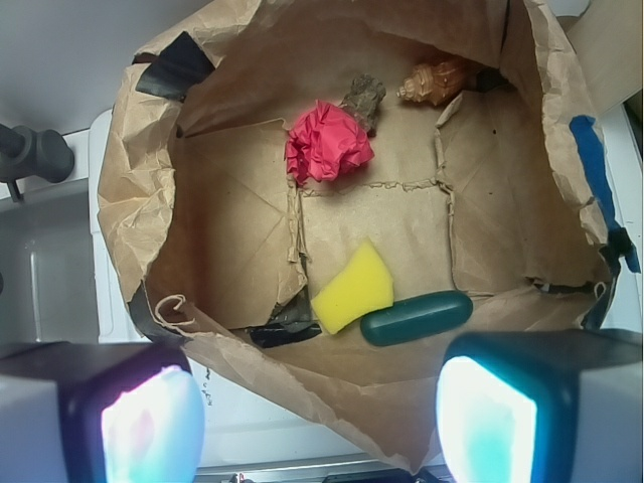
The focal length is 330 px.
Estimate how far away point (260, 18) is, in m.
0.17
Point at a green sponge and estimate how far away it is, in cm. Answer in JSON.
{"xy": [417, 316], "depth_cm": 21.3}
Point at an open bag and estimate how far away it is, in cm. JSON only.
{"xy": [140, 200], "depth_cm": 15.9}
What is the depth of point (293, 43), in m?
0.22
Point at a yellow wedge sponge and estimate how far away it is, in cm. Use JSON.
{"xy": [352, 291], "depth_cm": 21.1}
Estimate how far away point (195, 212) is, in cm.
25.5
